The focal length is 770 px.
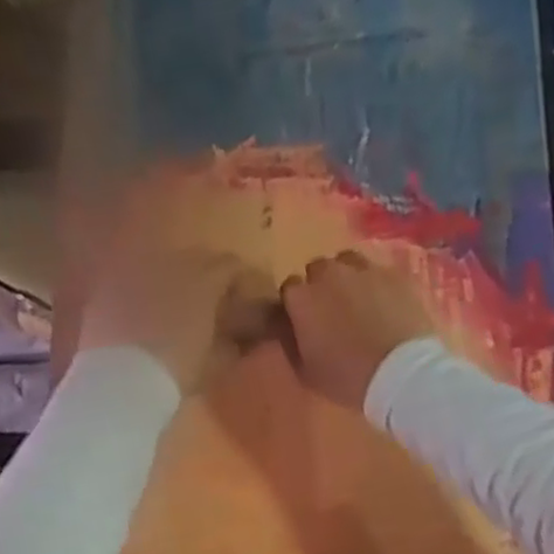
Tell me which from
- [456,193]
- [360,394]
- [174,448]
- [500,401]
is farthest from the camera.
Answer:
[456,193]

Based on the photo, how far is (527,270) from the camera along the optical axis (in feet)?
2.103

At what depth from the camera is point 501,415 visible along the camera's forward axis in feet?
1.367

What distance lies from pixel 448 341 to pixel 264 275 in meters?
0.160

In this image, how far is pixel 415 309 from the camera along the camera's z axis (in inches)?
19.23

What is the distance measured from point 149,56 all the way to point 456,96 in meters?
0.268

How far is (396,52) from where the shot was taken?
70.7cm

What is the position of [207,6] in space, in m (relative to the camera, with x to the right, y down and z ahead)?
(-0.059, -0.236, 0.739)

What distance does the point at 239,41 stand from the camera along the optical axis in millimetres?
725

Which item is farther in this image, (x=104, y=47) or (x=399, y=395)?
(x=104, y=47)

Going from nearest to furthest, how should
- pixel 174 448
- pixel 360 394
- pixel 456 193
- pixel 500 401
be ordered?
pixel 500 401
pixel 360 394
pixel 174 448
pixel 456 193

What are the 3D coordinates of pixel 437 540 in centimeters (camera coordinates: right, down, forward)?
(12.4, 20.2, 56.5)

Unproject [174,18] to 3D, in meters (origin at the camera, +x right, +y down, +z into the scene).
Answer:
(-0.087, -0.223, 0.730)

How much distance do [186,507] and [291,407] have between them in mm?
113

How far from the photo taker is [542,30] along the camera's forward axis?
2.371ft

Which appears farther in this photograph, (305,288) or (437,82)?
(437,82)

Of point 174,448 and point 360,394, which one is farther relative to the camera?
point 174,448

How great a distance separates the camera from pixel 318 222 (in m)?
0.663

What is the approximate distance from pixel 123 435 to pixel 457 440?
0.191 meters

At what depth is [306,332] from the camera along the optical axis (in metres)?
0.490

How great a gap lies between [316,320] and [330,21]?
13.82 inches

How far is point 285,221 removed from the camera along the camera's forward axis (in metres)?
0.665

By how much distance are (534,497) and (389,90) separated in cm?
41.5
